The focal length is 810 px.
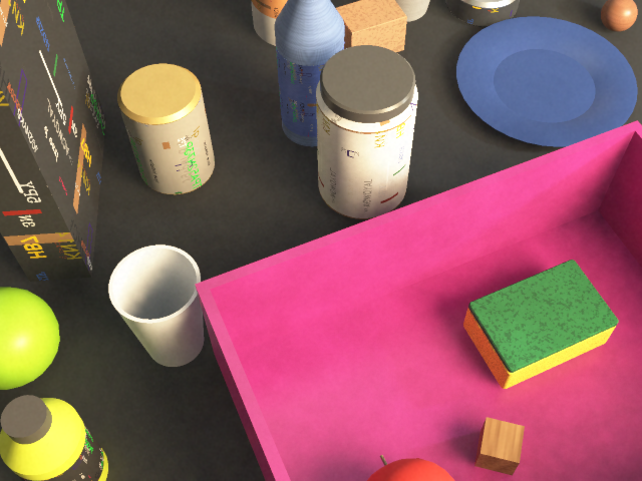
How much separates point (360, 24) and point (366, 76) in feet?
0.678

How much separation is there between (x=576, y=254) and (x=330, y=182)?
9.46 inches

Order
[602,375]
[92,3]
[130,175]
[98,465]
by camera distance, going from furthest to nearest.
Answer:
[92,3] > [130,175] > [602,375] > [98,465]

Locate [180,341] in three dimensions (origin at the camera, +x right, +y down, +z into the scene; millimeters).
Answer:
(-113, 81, 656)

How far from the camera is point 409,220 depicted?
64.7 centimetres

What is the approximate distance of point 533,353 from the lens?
0.656 m

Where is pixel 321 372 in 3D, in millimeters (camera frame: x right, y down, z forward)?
(0, 112, 693)

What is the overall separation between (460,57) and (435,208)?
0.982 ft

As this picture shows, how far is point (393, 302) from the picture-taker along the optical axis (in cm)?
72.9

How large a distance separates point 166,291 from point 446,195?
0.815 feet

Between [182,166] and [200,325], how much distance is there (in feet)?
0.558

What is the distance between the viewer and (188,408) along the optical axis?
26.77 inches

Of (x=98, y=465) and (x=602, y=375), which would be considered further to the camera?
(x=602, y=375)

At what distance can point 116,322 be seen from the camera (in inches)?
28.57

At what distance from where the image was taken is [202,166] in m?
0.785

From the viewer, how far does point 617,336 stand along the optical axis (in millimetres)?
707

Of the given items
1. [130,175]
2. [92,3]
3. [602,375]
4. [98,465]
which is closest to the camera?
[98,465]

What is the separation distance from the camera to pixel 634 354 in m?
0.697

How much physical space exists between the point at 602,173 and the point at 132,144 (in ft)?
1.410

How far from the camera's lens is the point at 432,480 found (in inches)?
22.23

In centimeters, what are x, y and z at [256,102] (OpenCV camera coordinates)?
(-6.9, -14.7, 86.9)

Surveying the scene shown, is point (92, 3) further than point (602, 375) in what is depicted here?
Yes
